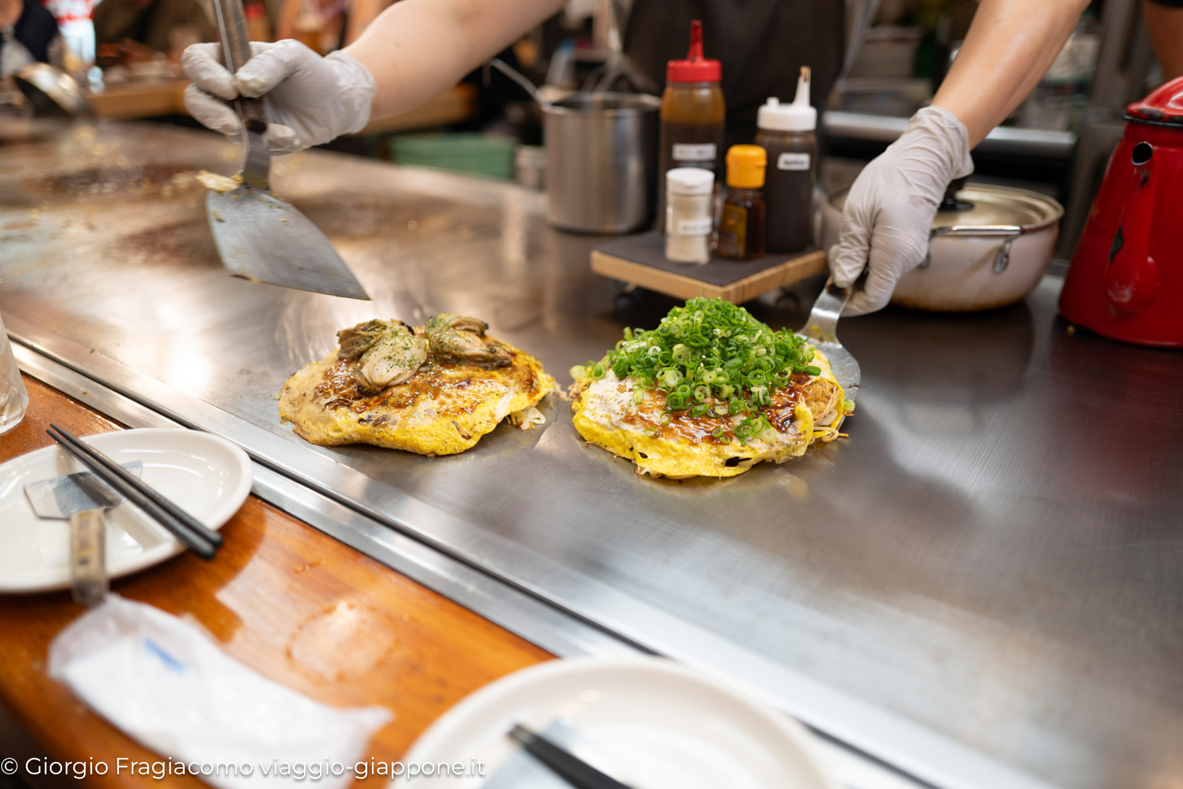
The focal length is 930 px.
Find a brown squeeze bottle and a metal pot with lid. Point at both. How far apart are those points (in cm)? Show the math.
Brown squeeze bottle: at (691, 116), depth ≈ 101.6 cm
Metal pot with lid: at (974, 249), depth ≈ 89.8 cm
Gap in the image plane ≈ 30.9 cm
Depth gap = 101.6 - 89.8 = 11.8 cm
Distance = √(gap in the image plane² + depth gap²) = √(30.9² + 11.8²) = 33.1 cm
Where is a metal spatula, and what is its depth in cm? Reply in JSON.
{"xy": [83, 525], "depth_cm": 59.1}
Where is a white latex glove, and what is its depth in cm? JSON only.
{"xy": [898, 206], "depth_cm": 83.7}
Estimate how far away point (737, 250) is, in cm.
93.9
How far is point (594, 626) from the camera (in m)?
0.571
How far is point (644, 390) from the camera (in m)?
0.756
